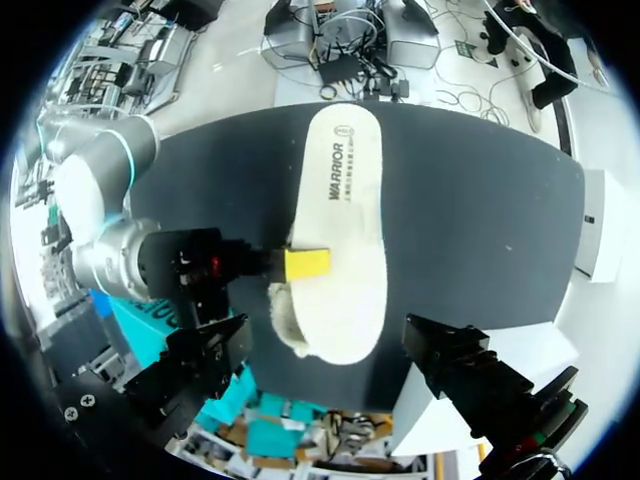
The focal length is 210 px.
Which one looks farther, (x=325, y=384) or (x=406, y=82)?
(x=406, y=82)

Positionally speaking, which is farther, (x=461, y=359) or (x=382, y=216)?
(x=382, y=216)

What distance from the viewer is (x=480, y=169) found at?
242 mm

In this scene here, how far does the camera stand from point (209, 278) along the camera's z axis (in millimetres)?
154

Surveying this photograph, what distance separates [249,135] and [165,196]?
269 mm

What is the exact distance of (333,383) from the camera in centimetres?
40.6

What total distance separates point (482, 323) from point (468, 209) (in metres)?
0.22

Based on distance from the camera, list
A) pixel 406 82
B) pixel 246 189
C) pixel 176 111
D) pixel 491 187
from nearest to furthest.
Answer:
pixel 491 187
pixel 246 189
pixel 406 82
pixel 176 111

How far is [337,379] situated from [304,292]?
0.35 m

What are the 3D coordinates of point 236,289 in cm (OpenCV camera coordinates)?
(-16.9, 9.8, 39.7)

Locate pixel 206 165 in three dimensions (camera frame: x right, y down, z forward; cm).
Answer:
(-22.0, -14.4, 34.9)

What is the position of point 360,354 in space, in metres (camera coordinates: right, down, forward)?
(0.038, 0.107, 0.176)

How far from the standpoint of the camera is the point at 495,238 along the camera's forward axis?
10.14 inches

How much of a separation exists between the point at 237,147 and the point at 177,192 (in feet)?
0.62

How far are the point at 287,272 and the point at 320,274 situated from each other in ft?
0.10

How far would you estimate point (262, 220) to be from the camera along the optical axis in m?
0.34

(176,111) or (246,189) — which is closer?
(246,189)

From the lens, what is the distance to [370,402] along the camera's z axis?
1.317 feet

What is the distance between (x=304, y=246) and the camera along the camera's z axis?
0.581 ft

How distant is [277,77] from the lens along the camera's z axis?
3.078 feet

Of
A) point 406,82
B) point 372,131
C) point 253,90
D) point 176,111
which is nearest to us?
point 372,131

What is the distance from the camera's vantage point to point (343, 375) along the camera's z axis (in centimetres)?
39.3

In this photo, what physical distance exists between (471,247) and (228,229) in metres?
0.42
